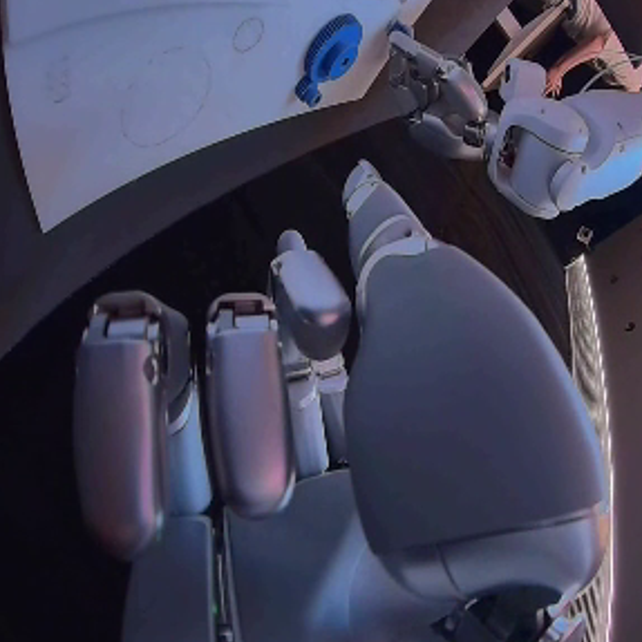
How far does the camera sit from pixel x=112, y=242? 22.5 centimetres
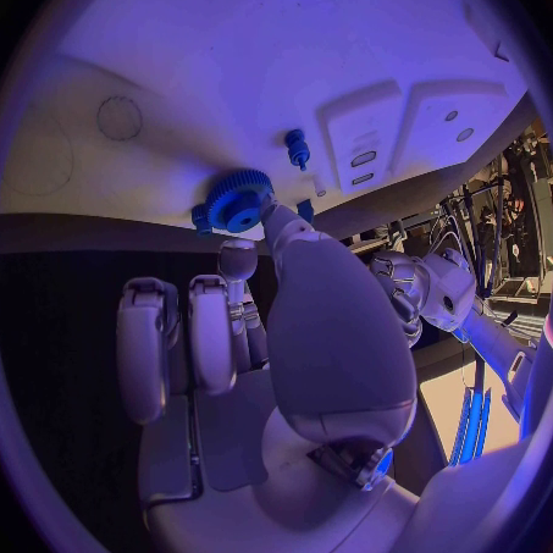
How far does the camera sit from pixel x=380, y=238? 136.6 centimetres
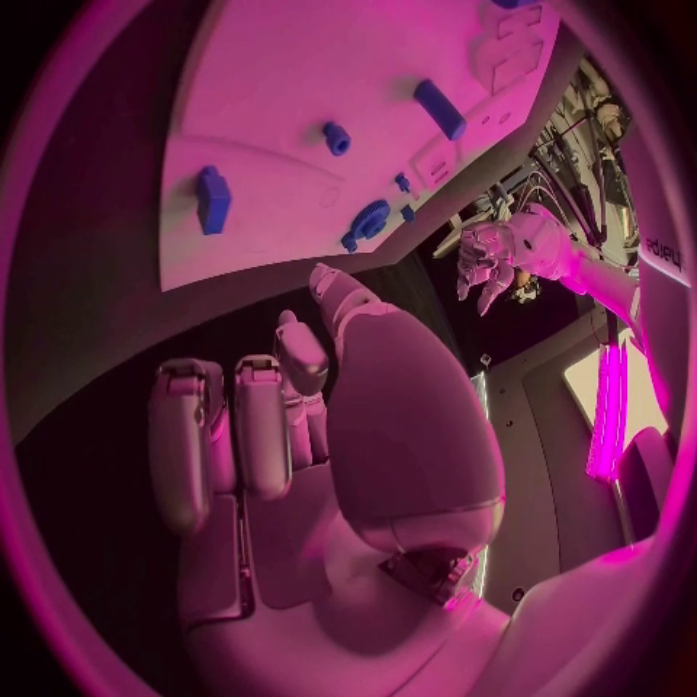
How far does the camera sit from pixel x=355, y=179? 16.1 centimetres
